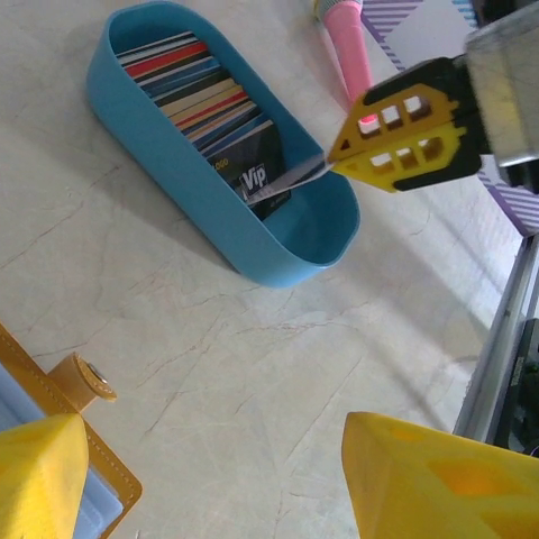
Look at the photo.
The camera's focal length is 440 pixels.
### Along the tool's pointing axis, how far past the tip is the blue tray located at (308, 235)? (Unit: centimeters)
About 22.2cm along the axis.

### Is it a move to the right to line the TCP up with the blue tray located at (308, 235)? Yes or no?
yes

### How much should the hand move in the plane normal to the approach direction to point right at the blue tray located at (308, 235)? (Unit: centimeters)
It's 6.9cm right and 4.1cm down in the gripper's frame.

